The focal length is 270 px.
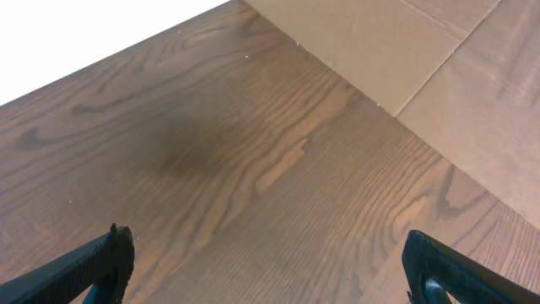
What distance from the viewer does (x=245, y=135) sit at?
0.426m

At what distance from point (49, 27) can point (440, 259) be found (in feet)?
1.642

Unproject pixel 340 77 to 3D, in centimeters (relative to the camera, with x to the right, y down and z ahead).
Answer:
(13.8, -13.9, 51.8)

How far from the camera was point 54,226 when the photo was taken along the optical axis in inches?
12.89

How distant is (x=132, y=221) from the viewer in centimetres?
34.3

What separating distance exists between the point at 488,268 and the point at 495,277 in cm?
42.9

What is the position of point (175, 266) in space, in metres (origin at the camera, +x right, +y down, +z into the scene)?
(-0.109, 0.138, 0.325)

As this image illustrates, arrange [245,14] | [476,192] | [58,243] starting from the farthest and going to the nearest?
[245,14] > [476,192] > [58,243]

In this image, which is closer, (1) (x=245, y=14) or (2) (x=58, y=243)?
(2) (x=58, y=243)

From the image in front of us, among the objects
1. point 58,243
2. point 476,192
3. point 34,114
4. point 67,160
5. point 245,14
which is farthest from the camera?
point 245,14

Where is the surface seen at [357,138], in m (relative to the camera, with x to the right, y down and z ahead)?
(0.149, -0.020, 0.454)

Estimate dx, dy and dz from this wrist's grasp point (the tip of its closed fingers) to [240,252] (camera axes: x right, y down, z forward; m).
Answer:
(-0.033, 0.093, 0.248)

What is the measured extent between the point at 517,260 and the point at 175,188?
49.5cm

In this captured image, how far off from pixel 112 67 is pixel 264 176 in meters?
0.316

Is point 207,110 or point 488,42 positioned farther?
point 207,110

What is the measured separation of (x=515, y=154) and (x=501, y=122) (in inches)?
2.12

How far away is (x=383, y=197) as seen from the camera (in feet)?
1.340

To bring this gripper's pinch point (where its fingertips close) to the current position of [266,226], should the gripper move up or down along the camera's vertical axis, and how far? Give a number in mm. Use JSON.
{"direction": "down", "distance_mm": 65}

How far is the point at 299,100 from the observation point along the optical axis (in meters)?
0.476

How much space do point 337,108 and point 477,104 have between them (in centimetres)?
19.9

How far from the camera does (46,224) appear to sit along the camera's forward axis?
0.328 m

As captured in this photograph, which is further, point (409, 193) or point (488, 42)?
point (409, 193)

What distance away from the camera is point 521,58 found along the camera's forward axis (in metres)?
0.313

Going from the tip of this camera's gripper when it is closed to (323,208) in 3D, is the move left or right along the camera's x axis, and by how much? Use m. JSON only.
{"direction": "right", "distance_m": 0.079}

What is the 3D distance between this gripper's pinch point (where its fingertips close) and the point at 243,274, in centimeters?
26.5

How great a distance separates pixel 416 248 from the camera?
87mm

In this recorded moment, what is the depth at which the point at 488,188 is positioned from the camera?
1.443 feet
